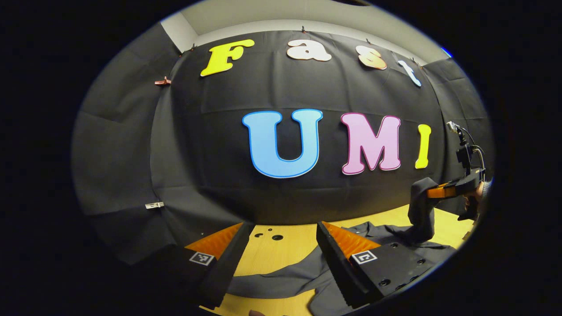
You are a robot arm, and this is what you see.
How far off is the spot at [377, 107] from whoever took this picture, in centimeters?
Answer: 53.6
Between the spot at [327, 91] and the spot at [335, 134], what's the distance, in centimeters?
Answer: 23.0
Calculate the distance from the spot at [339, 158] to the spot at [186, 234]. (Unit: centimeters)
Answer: 85.8
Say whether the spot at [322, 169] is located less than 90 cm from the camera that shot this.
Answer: yes
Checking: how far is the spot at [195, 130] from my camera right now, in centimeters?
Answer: 57.5
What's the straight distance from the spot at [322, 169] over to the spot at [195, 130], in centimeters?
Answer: 62.3
